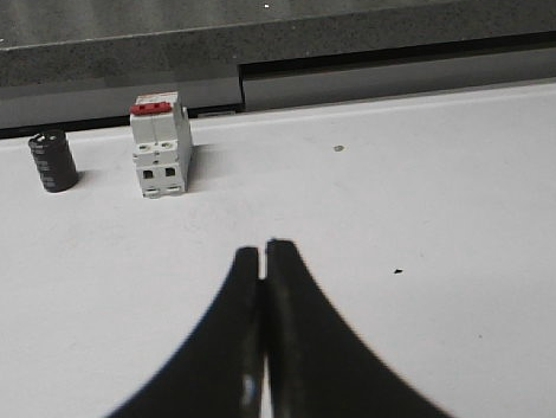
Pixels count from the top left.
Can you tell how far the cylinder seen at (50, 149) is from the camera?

48.3 centimeters

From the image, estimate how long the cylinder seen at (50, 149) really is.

5.1 centimeters

